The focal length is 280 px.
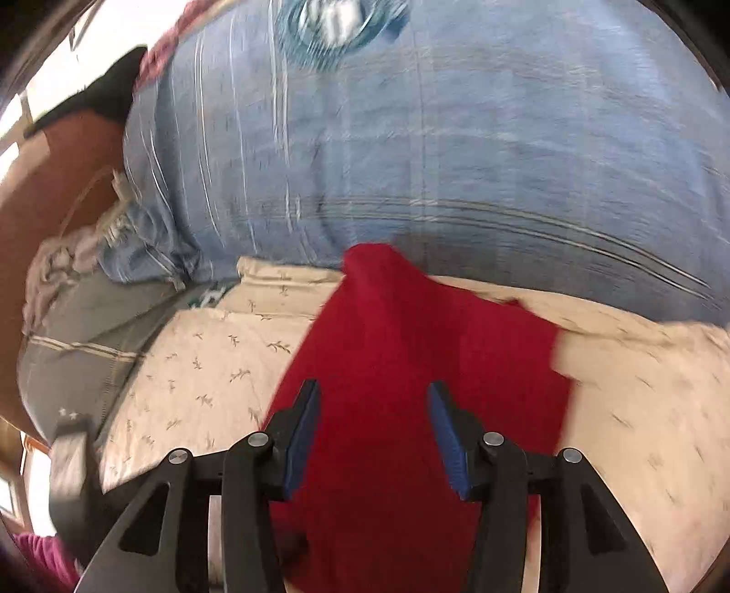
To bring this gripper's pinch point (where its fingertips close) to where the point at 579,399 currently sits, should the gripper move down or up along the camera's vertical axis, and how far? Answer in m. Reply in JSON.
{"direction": "down", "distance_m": 0.033}

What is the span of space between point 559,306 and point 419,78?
25.9cm

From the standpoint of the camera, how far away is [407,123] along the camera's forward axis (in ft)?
0.70

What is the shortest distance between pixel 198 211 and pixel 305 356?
0.33 m

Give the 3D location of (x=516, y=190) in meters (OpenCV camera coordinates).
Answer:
(0.130, -0.108, 0.206)

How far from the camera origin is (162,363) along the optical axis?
0.30 meters

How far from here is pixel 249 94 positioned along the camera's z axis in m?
0.24

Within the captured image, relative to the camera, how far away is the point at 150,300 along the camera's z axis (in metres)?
0.38

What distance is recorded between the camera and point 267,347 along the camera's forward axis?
27.6cm

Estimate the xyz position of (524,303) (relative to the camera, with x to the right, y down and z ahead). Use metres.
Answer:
(0.154, -0.010, 0.251)

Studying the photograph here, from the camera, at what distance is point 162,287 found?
39.6cm

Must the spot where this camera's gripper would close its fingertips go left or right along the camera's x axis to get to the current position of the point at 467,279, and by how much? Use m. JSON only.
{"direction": "right", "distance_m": 0.101}

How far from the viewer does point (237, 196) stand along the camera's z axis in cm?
31.4

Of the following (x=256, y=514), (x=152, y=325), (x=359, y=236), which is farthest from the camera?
(x=152, y=325)

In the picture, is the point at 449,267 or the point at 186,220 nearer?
the point at 449,267

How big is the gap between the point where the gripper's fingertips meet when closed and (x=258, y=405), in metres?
0.15

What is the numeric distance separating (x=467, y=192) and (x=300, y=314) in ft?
0.70

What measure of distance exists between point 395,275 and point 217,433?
0.707 ft

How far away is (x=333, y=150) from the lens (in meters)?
0.25

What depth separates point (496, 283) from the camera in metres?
0.27

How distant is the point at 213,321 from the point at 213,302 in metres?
0.07

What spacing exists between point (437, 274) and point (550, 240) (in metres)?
0.12

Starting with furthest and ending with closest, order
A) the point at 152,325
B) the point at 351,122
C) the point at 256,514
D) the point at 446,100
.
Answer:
the point at 152,325
the point at 351,122
the point at 446,100
the point at 256,514

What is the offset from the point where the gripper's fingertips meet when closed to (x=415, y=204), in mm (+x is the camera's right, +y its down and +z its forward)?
(42, -139, 120)

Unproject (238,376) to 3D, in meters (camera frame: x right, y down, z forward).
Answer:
(-0.133, 0.064, 0.258)

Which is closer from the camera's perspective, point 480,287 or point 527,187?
point 527,187
